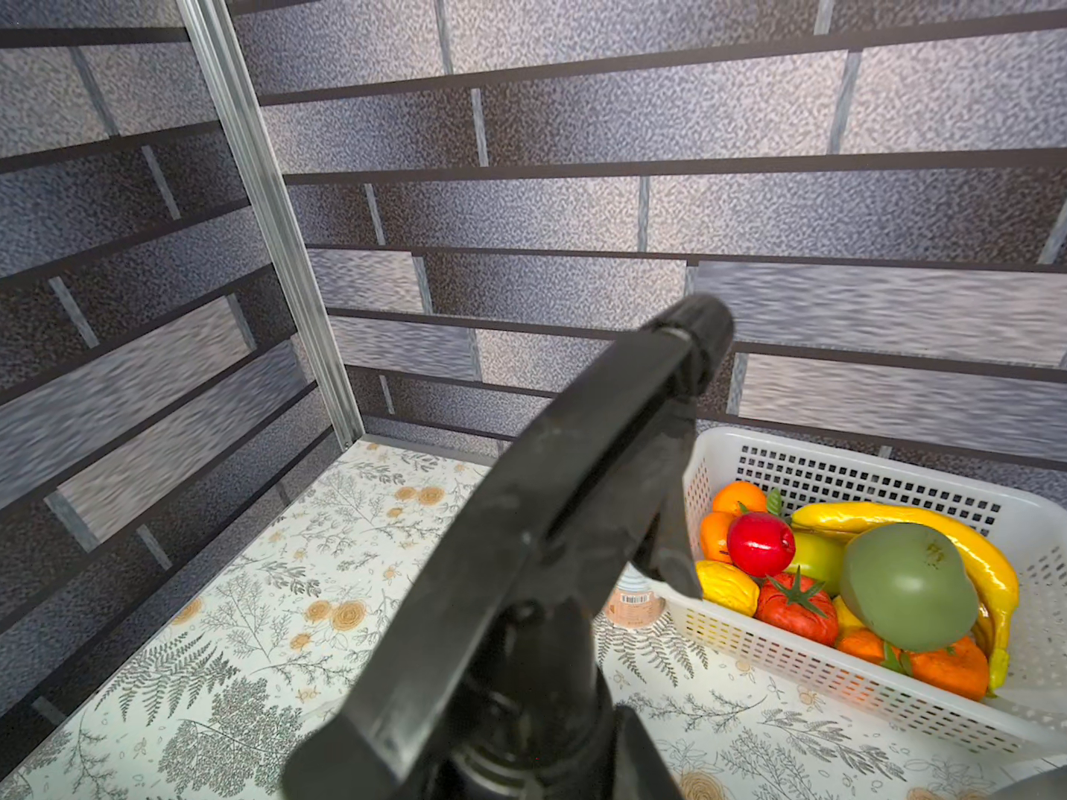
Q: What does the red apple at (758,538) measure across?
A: 2.4 in
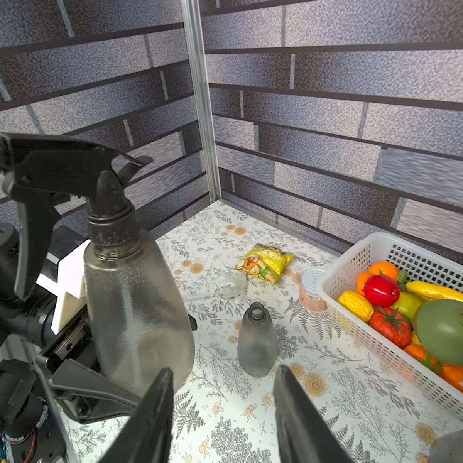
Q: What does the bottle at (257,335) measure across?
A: 2.7 in
